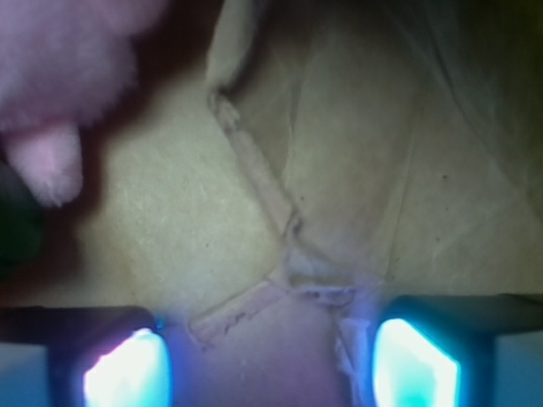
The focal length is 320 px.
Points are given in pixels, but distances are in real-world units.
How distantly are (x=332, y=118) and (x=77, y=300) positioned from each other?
66 mm

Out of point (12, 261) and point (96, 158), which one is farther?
point (96, 158)

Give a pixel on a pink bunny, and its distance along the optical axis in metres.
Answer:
[44, 70], 0.050 metres

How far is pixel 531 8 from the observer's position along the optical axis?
6.7cm

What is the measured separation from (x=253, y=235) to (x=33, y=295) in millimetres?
48

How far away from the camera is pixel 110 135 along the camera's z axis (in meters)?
0.07

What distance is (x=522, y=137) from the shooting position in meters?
0.07

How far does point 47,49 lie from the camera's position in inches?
1.95

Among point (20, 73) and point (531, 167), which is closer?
point (20, 73)

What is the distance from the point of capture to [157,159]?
0.07 meters

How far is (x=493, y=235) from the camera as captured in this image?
6.8cm

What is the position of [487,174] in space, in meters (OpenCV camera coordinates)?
(0.049, -0.007, 0.070)

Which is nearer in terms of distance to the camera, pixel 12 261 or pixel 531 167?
pixel 12 261

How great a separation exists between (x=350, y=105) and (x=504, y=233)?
4.4 centimetres

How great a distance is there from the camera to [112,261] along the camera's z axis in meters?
0.06

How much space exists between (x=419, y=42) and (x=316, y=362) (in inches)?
2.94

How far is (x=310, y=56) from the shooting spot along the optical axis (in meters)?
0.07

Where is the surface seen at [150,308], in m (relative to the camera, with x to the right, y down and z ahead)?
(-0.025, 0.021, 0.062)
